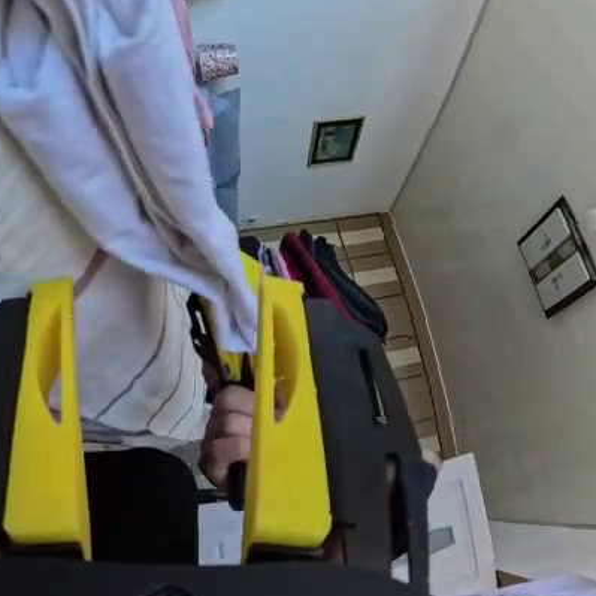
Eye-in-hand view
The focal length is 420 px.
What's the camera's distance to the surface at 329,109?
Roughly 344.4 cm.
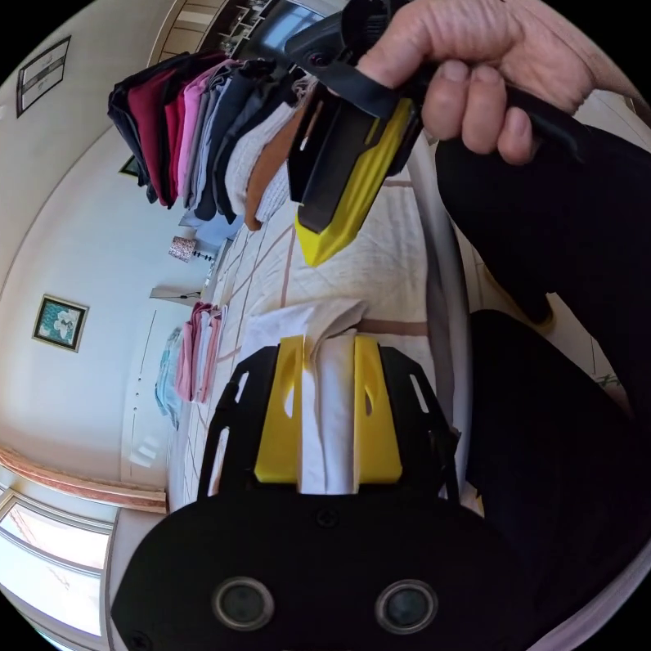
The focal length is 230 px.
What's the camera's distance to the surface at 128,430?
Roughly 164.9 cm.
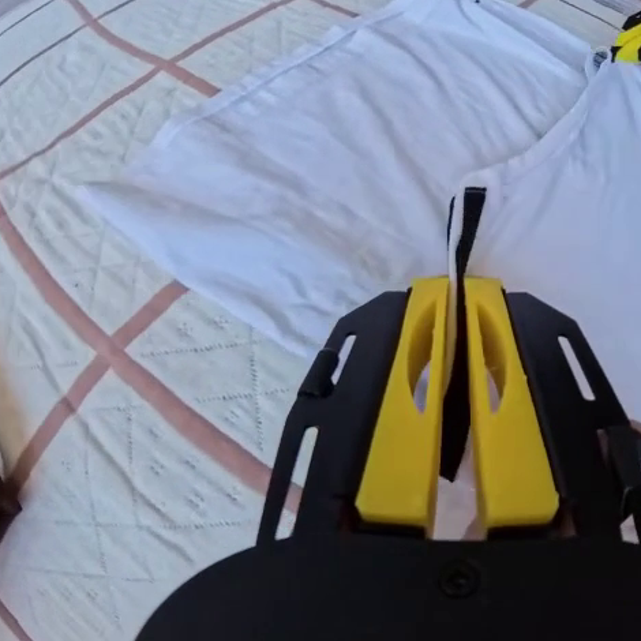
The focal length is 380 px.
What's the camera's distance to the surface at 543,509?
Roughly 5.6 cm.
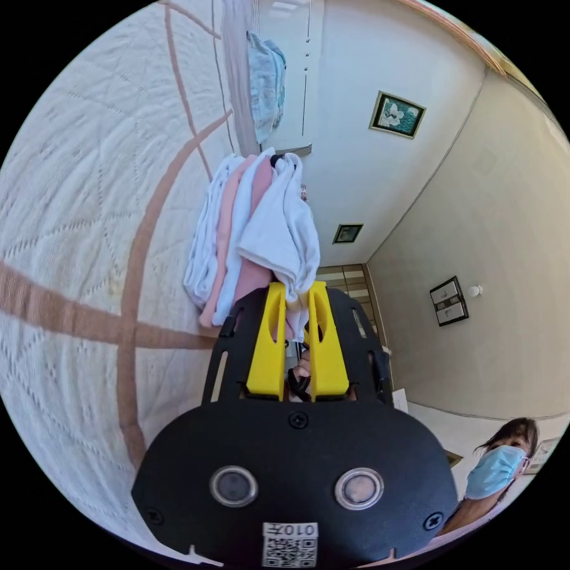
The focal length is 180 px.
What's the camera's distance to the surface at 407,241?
Roughly 272.0 cm.
